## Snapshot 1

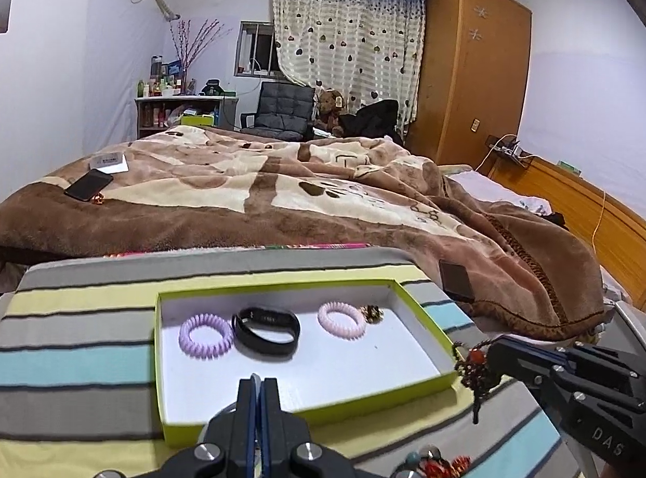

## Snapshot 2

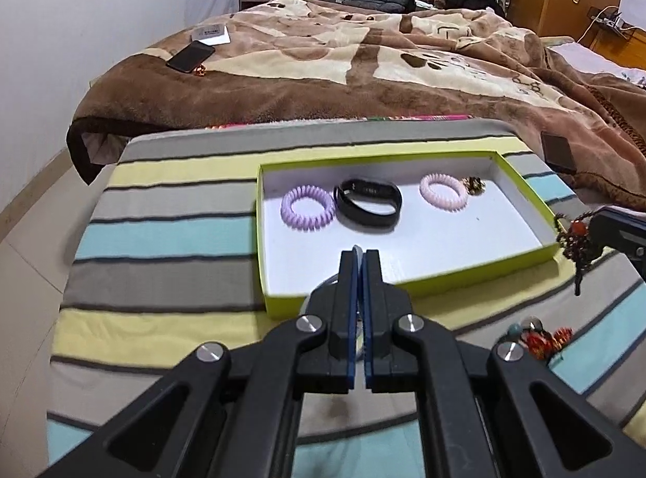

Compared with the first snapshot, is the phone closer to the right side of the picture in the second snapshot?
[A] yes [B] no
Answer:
A
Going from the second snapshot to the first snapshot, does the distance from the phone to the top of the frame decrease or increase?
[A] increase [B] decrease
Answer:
A
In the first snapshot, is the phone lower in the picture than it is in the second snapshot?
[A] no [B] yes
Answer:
B
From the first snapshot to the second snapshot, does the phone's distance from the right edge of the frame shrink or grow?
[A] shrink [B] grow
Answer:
A
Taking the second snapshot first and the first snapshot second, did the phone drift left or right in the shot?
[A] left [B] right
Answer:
A
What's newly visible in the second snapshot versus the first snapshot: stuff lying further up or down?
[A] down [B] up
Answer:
A
